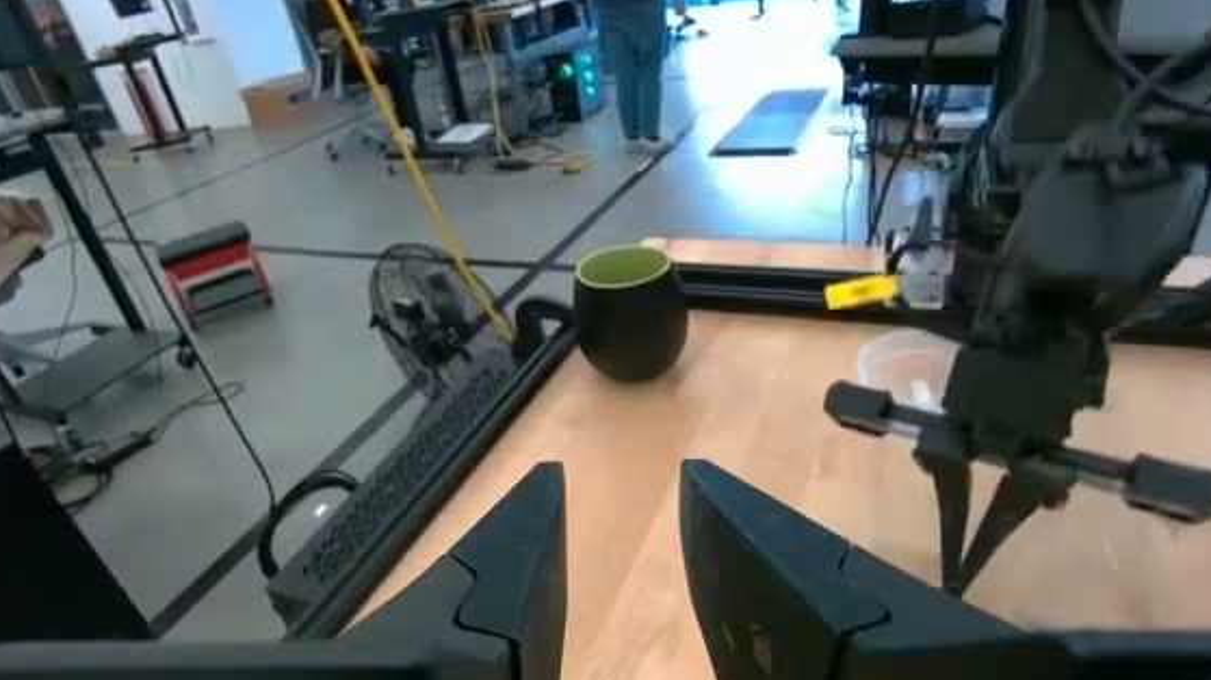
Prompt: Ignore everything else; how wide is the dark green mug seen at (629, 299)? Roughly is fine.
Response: 9 cm

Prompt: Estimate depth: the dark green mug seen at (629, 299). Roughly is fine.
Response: 59 cm

